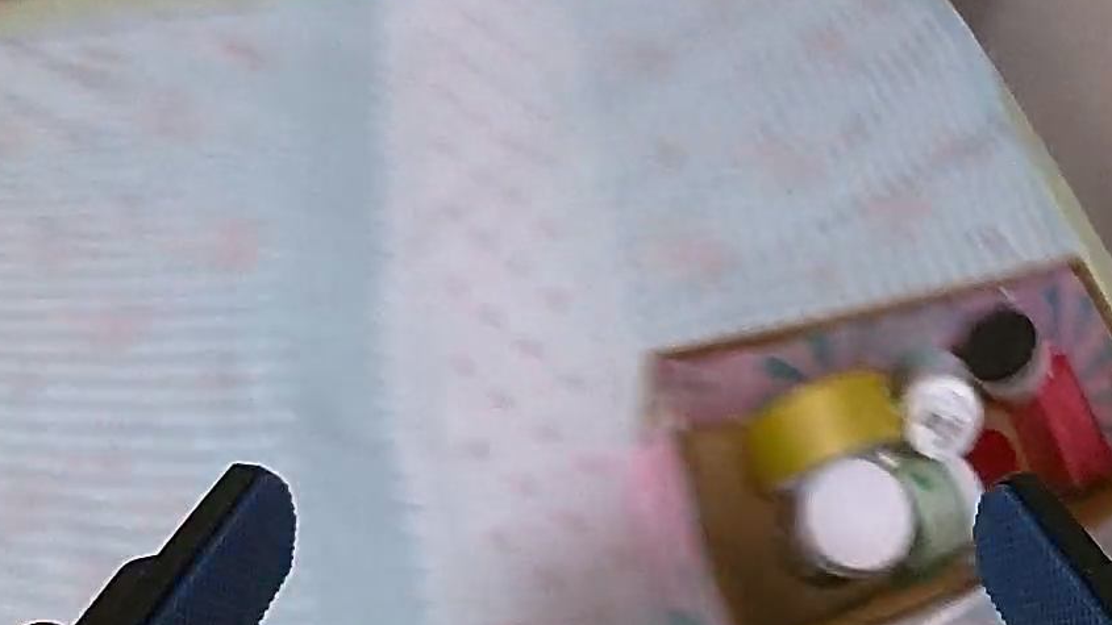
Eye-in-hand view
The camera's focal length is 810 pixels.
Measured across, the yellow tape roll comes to 4.5 cm.
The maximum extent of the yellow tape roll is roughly 9.1 cm.
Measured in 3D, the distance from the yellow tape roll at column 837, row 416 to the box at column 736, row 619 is 13.1 cm.
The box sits 36.3 cm from the camera.
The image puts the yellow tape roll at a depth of 43.9 cm.
